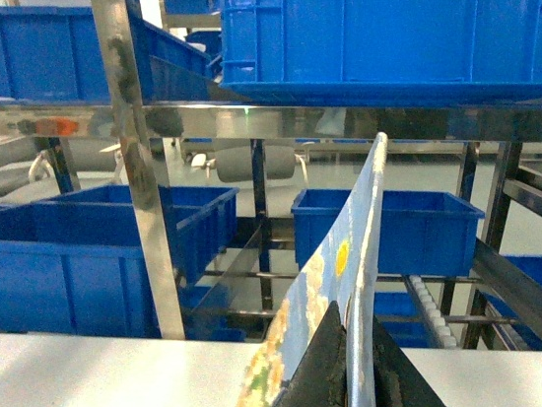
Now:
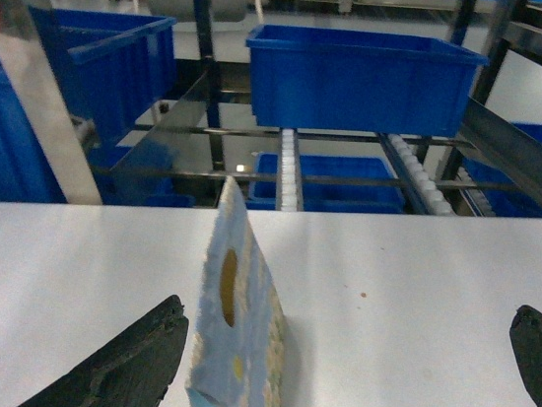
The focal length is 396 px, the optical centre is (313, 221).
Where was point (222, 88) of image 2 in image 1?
[272, 237]
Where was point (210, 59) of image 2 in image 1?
[263, 215]
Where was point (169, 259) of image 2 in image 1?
[230, 383]
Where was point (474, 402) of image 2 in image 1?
out of view
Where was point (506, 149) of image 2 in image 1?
[513, 287]
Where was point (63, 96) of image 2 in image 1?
[173, 271]
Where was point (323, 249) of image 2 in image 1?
hidden
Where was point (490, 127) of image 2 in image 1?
[499, 267]
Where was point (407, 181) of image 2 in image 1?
[423, 318]
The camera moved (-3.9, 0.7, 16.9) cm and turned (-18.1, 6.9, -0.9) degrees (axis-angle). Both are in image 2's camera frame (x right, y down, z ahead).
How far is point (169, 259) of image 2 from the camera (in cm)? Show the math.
Same point in image 1: (230, 383)
Lens distortion: small
Corrected for the turn = (230, 383) rotated by (18.1, -6.9, 0.9) degrees = (185, 251)
Parallax in x = 185 - 169 = 16 px
Pixels from centre = 185 - 313 = -128 px
Depth = (focal length * move right - pixels from centre * move ahead) / parallax = (396 * (-3.9) - (-128) * 16.9) / 16 = (-1544.4 - (-2163.2)) / 16 = 618.8 / 16 = 38.7 cm
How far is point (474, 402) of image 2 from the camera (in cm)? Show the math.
Same point in image 1: out of view, so can't triangulate
Depth: about 29.9 cm
